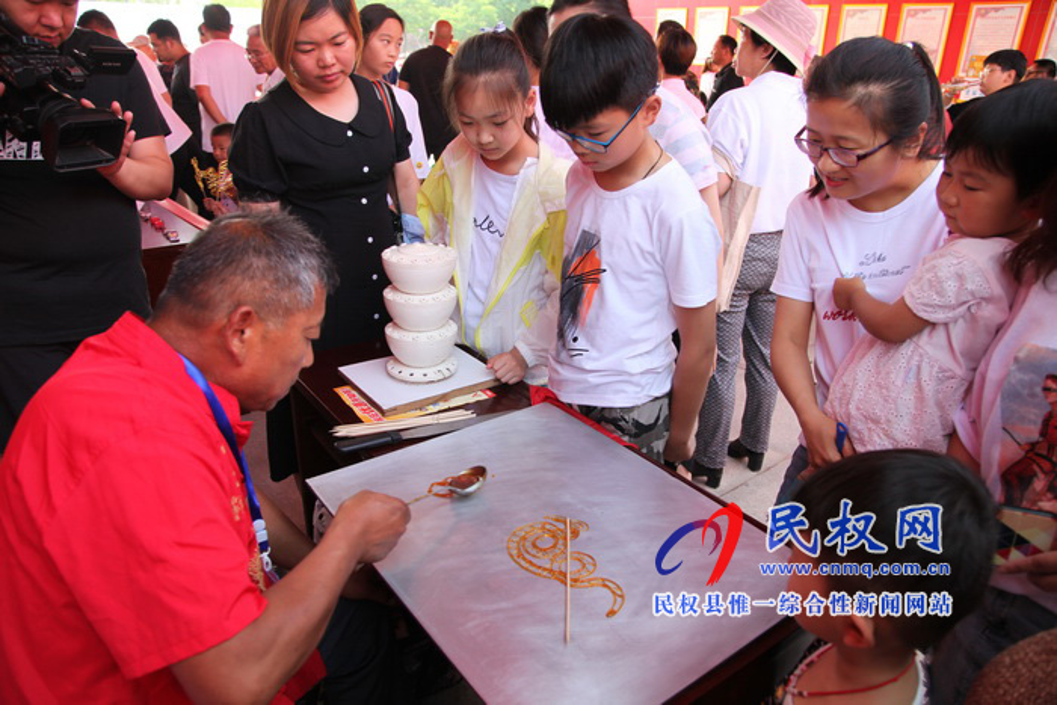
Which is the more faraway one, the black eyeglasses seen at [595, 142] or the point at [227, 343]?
Looks like the black eyeglasses seen at [595, 142].

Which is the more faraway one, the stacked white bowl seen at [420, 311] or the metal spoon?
Looks like the stacked white bowl.

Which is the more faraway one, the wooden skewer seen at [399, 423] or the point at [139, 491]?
Looks like the wooden skewer seen at [399, 423].

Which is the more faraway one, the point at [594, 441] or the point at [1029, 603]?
Looks like the point at [594, 441].

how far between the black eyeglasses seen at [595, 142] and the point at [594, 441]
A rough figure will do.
Around 0.5 m, point to point.

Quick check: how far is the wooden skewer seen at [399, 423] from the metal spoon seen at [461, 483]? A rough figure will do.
Straight line: 0.3 m.

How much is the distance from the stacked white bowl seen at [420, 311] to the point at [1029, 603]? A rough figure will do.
The distance is about 1.1 m.

